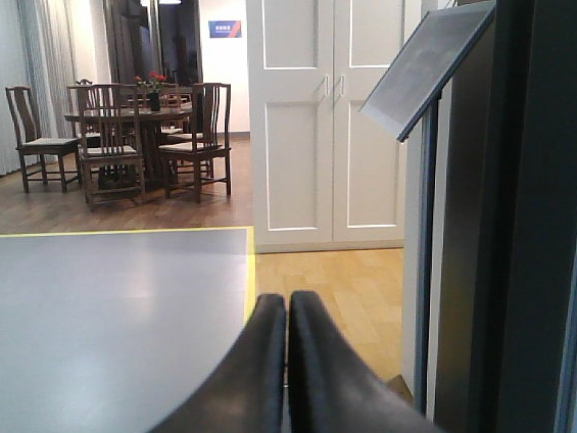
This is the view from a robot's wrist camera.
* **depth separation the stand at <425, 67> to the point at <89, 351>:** 1.26 m
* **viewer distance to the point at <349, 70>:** 2.70 m
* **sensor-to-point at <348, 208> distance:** 2.94 m
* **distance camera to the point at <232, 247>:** 3.06 m
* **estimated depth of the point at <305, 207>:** 2.94 m
